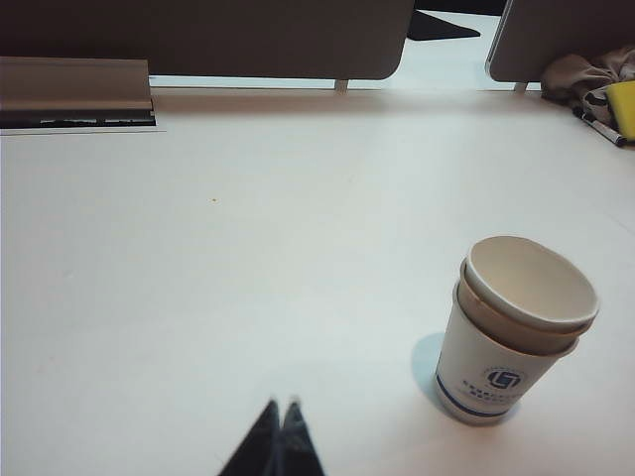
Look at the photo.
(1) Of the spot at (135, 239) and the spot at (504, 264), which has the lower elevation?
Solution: spot at (135, 239)
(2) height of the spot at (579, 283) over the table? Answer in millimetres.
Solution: 112
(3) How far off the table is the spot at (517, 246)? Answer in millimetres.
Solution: 111
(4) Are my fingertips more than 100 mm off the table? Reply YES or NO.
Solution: YES
